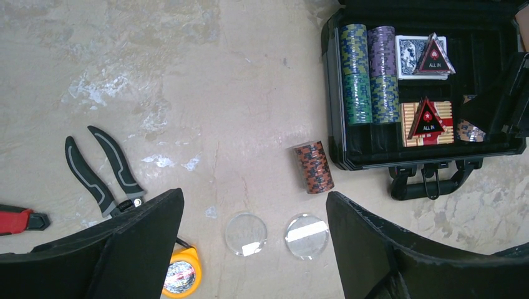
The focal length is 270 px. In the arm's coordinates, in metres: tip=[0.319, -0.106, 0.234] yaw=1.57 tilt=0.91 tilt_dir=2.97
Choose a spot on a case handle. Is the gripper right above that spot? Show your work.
Case handle: pixel (427, 189)
Where the gripper would land: (226, 177)
Error right in the picture ≈ 0.304 m
Error up in the picture ≈ -0.019 m
Picture right, in the arm's axes = (cos(yaw), sin(yaw)) = (cos(1.57), sin(1.57)) = (0.001, 1.000)
Picture up, in the arm's axes = (-sin(yaw), cos(yaw)) = (-1.000, 0.001)
Move = error right · picture right + error up · picture up = 0.304 · (0.001, 1.000) + (-0.019) · (-1.000, 0.001) = (0.019, 0.304) m
New position = tip + move = (0.319, -0.106) + (0.019, 0.304) = (0.338, 0.198) m
Distance to move = √(0.019² + 0.304²) = 0.305 m
Lined up (within 0.02 m)? 0.305 ≥ 0.02, so no
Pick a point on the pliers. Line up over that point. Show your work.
Pliers: pixel (111, 208)
Where the gripper would land: (226, 177)
Error right in the picture ≈ -0.139 m
Error up in the picture ≈ -0.038 m
Picture right, in the arm's axes = (cos(yaw), sin(yaw)) = (cos(1.57), sin(1.57)) = (0.001, 1.000)
Picture up, in the arm's axes = (-sin(yaw), cos(yaw)) = (-1.000, 0.001)
Move = error right · picture right + error up · picture up = -0.139 · (0.001, 1.000) + (-0.038) · (-1.000, 0.001) = (0.038, -0.139) m
New position = tip + move = (0.319, -0.106) + (0.038, -0.139) = (0.357, -0.245) m
Distance to move = √(0.038² + (-0.139)²) = 0.144 m
Lined up already (within 0.02 m)? 0.144 ≥ 0.02, so no
